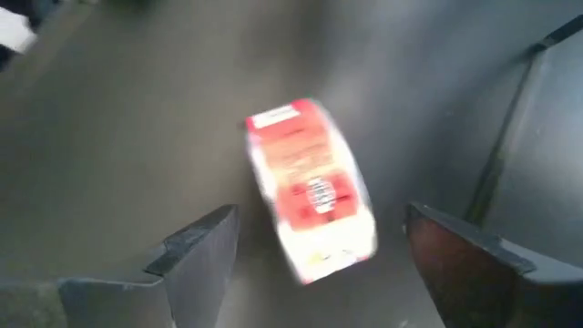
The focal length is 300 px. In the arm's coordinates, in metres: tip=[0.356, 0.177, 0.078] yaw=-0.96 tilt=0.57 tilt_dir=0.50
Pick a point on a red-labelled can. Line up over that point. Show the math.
Red-labelled can: at (310, 200)
Spot straight below the gripper: (325, 214)
Offset right in the picture: about -0.006 m
Offset up in the picture: about 0.003 m
Picture right, in the arm's axes = (cos(yaw), sin(yaw)) = (cos(-0.96), sin(-0.96)) = (0.574, -0.819)
Picture up, in the arm's axes = (-sin(yaw), cos(yaw)) = (0.819, 0.574)
Move = offset right * picture right + offset up * picture up = -0.006 * (0.574, -0.819) + 0.003 * (0.819, 0.574) = (-0.001, 0.007) m
New position = tip + move = (0.356, 0.177) + (-0.001, 0.007) = (0.355, 0.184) m
Distance to move = sqrt((-0.001)^2 + 0.007^2) = 0.007 m
Lined up before the move (within 0.02 m)? 0.007 < 0.02, so yes
